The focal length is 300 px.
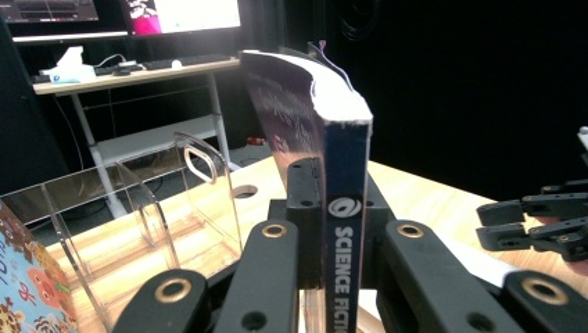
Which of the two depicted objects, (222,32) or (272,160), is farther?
(222,32)

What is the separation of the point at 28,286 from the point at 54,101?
5.543 feet

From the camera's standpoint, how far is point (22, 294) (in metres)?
0.237

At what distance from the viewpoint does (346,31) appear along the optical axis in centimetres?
152.9

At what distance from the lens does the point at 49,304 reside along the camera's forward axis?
27.5cm

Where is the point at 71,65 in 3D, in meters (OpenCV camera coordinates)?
(-0.903, -0.410, 1.205)

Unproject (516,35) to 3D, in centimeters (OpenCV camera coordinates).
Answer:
(74.3, -44.4, 100.2)

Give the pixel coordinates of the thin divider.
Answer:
[149,229]

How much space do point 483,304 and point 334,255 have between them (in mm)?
29

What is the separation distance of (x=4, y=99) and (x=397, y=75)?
1.657 m

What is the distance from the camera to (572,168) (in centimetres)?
100.4

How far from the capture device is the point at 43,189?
0.336 metres

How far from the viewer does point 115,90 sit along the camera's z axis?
1.702 metres

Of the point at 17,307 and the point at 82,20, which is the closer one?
the point at 17,307

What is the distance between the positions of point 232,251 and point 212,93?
5.562ft

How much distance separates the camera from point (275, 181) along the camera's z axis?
22.67 inches

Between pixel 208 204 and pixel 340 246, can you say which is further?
pixel 208 204

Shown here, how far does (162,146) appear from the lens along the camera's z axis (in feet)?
6.134
